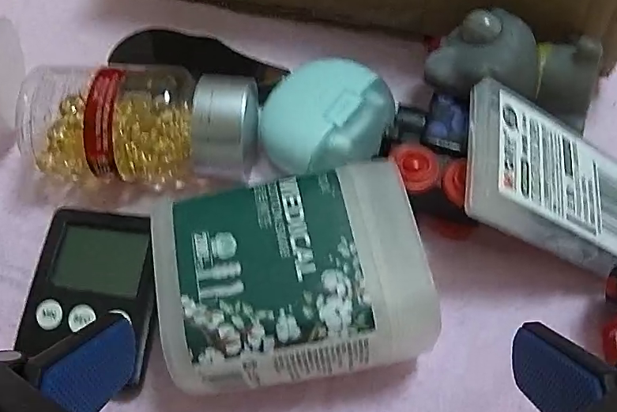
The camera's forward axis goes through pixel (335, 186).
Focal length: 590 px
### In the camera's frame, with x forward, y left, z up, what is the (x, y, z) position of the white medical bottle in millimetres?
(169, 7, -26)

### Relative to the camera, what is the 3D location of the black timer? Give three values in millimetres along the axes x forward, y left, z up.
(203, 85, -33)

